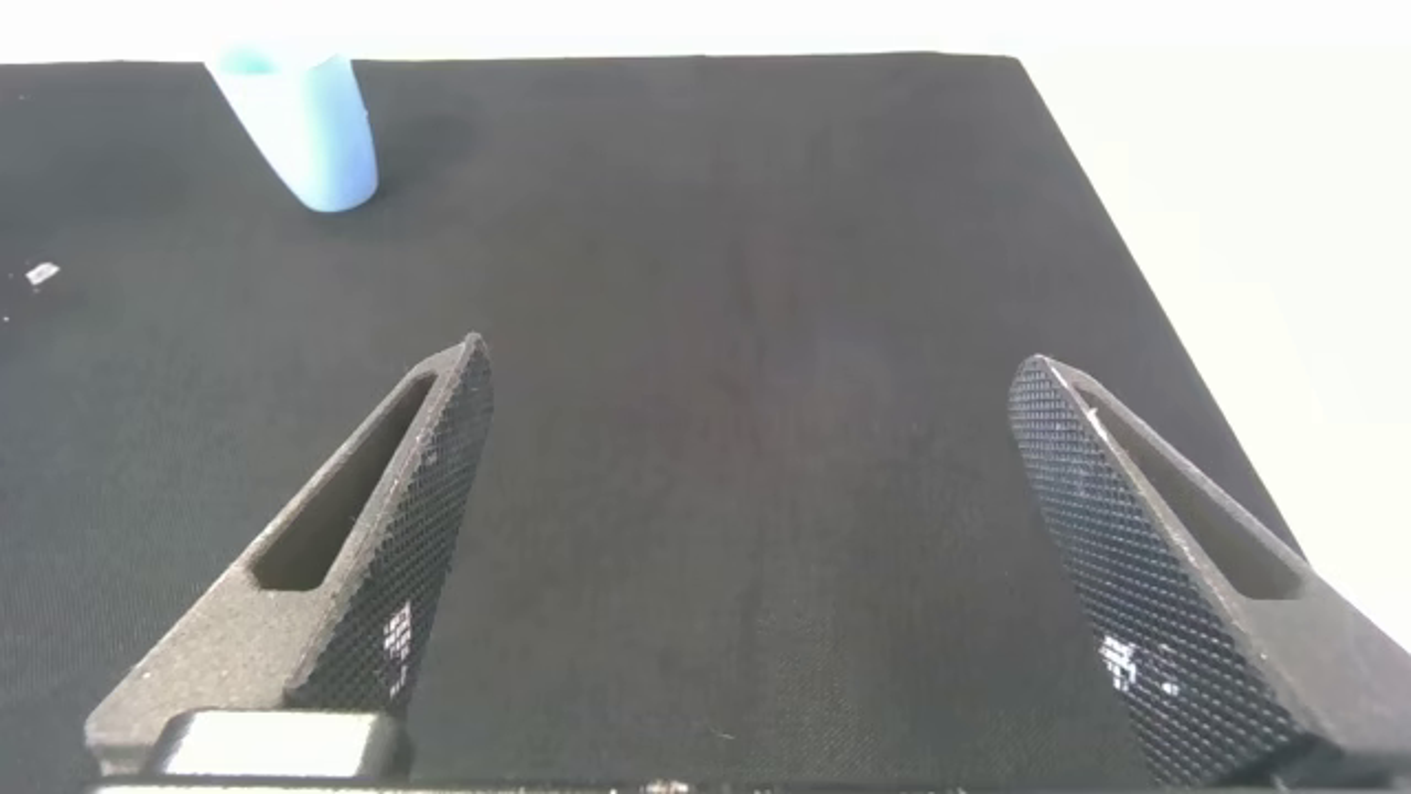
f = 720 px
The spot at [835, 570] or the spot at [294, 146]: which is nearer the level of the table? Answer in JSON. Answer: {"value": "spot at [835, 570]"}
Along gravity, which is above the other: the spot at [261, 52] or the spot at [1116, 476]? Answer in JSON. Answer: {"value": "spot at [1116, 476]"}
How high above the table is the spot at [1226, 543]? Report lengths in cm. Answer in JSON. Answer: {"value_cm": 21.1}
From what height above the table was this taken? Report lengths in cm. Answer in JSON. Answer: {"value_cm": 28.6}
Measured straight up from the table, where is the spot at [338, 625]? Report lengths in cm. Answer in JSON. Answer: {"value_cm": 21.5}
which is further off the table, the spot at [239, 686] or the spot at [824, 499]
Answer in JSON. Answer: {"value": "spot at [239, 686]"}
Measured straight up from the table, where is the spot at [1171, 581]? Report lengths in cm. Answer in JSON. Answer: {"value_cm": 20.9}
